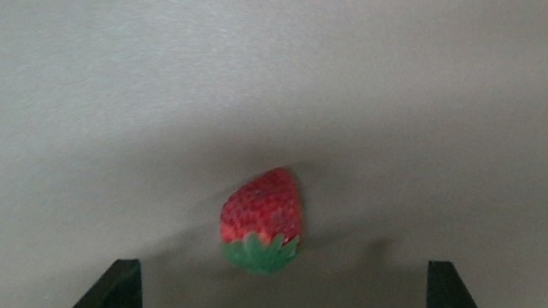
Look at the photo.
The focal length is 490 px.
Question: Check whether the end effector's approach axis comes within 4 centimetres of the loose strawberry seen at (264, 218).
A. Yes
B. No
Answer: A

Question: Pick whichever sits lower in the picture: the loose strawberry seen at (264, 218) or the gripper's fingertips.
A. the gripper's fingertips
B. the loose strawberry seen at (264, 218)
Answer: A

